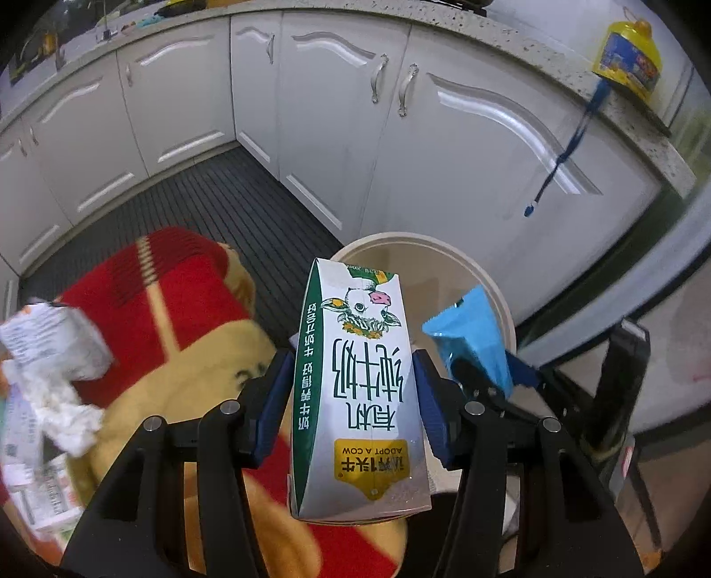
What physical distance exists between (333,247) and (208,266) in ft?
2.22

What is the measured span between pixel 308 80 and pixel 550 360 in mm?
784

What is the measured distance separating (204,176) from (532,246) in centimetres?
124.8

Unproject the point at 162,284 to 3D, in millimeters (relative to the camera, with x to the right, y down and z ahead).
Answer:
(-172, -6, 207)

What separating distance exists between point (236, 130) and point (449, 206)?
1132 millimetres

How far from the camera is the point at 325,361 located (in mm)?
102

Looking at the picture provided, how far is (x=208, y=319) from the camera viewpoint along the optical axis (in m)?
0.20

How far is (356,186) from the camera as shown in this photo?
64.5cm

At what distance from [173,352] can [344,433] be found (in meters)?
0.17

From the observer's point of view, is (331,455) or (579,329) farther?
(579,329)

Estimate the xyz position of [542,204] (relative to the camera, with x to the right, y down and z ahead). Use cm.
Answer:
(27.9, -12.6, 31.3)

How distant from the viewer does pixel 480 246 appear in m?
0.45

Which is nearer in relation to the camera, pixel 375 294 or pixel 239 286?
pixel 375 294

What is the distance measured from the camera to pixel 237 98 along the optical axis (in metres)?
0.89

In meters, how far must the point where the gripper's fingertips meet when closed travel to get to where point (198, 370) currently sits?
0.13

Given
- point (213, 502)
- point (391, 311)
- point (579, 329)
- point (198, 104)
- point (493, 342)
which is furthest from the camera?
point (198, 104)

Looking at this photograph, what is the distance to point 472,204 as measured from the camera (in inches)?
16.44

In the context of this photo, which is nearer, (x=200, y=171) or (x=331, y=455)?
(x=331, y=455)

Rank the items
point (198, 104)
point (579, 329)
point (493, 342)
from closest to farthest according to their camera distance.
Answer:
point (493, 342) → point (579, 329) → point (198, 104)

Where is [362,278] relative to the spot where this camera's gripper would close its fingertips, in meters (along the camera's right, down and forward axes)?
(0.006, -0.041, 0.002)

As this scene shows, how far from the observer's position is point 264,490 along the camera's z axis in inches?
5.59

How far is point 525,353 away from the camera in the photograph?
1.349 feet

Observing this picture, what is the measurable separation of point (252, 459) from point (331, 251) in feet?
2.76

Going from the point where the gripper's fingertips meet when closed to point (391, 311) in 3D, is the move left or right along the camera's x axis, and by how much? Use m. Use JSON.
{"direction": "right", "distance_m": 0.019}

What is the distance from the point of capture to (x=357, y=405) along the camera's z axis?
3.75 inches

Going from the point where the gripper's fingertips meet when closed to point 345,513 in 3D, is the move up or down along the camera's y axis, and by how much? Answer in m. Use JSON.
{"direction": "down", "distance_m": 0.042}

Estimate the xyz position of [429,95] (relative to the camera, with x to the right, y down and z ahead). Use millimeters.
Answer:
(129, -323, 356)
